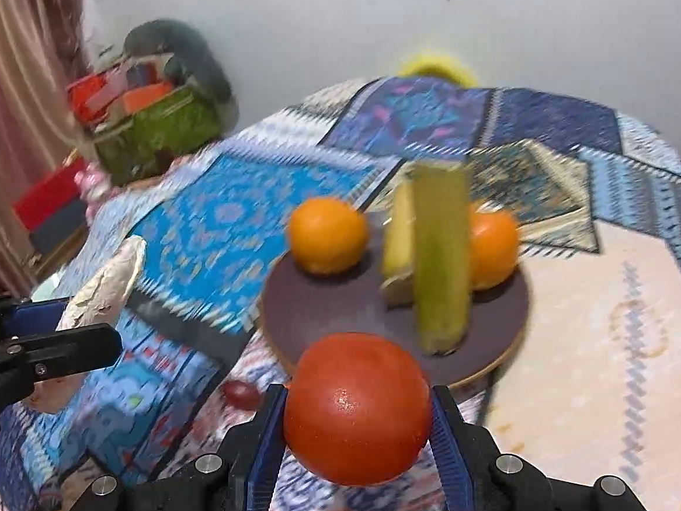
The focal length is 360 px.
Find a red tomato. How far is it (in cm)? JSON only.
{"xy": [357, 407], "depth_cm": 9.2}
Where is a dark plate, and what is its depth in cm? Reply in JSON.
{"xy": [302, 307], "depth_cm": 26.8}
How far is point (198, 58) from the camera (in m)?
1.150
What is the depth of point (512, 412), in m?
0.194
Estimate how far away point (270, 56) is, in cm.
119.7
